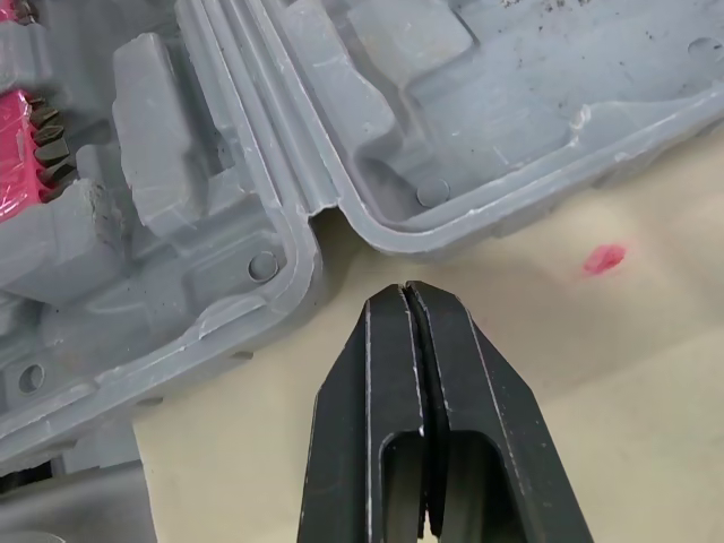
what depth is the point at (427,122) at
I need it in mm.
Roughly 106 mm.

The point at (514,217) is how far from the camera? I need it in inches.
Its depth is about 3.3 in.

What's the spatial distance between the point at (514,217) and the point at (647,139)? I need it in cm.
Around 2.6 cm, point to point.

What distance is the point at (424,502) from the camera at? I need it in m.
About 0.061 m.

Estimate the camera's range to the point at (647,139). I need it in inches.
3.0 in from the camera.

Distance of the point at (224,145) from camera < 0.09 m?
No.

